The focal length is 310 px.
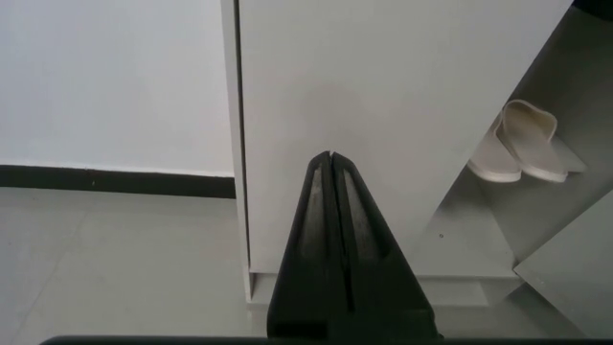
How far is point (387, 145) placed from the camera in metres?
0.340

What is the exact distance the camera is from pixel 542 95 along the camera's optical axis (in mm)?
617

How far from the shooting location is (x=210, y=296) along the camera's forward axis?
680 millimetres

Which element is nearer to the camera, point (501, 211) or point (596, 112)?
point (596, 112)

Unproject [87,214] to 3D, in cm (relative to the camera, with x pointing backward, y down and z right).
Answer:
(-78.8, 10.0, -54.8)

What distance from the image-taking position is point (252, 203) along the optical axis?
1.288ft

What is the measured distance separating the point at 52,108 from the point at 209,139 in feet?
1.088

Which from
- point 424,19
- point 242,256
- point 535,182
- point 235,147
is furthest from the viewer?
point 535,182

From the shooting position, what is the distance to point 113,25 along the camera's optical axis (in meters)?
0.552

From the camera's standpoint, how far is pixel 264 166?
0.350 m

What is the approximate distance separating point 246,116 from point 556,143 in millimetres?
566

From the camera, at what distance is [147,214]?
80.4 centimetres

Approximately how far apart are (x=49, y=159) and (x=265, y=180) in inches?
27.92

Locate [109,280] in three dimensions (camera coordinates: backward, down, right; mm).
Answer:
(-683, 232, -427)

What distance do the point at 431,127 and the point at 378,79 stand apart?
0.088m

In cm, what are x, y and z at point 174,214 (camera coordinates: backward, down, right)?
(-81.1, 10.2, -33.6)

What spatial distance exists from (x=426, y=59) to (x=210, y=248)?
0.649 metres

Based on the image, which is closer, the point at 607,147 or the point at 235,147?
the point at 235,147

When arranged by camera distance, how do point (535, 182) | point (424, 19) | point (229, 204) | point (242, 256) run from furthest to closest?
point (229, 204) > point (535, 182) > point (242, 256) > point (424, 19)

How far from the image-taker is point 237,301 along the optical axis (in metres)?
0.678

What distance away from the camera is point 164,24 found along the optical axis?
552 millimetres

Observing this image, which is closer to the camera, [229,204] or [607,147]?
[607,147]

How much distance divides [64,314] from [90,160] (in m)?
0.352
